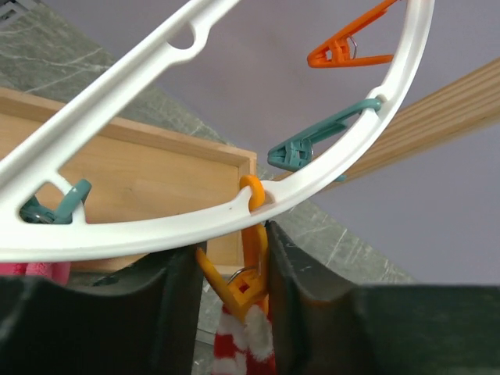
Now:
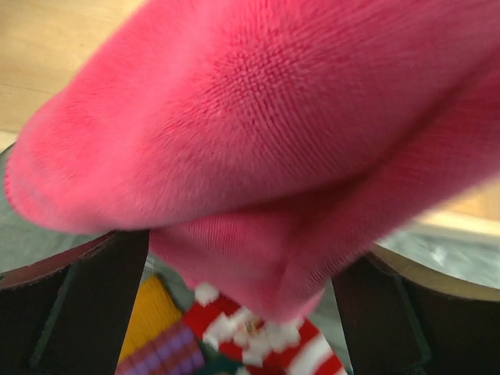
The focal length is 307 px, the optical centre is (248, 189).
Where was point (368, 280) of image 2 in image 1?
on the gripper
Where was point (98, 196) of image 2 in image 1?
out of view
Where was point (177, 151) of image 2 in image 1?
out of view
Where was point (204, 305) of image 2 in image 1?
hidden
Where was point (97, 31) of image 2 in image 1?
out of view
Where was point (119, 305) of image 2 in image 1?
on the gripper
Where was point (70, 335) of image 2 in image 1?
on the gripper
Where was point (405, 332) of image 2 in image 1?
on the gripper
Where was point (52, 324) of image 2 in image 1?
on the gripper
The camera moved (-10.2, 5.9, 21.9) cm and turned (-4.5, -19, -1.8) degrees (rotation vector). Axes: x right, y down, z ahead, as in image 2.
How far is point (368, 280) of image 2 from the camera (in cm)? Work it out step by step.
In image 1: it moves with the camera, so can't triangulate
Depth ≈ 9.5 cm
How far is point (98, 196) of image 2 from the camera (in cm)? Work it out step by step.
In image 1: out of view, so can't triangulate
Depth ≈ 10.0 cm
